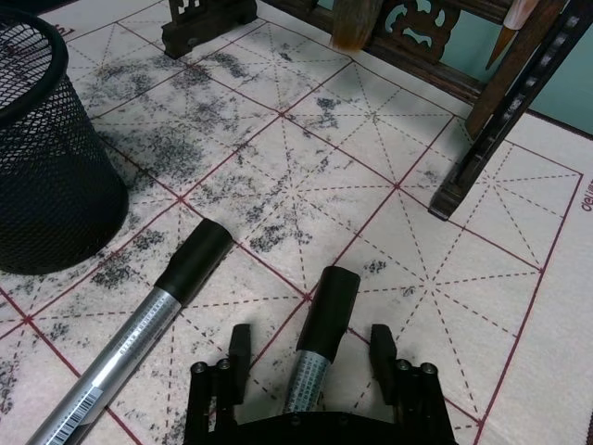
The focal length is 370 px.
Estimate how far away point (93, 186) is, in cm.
18.3
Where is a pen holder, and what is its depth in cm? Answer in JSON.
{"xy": [47, 149], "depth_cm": 15.0}
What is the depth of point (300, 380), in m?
0.159
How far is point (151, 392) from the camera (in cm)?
16.6
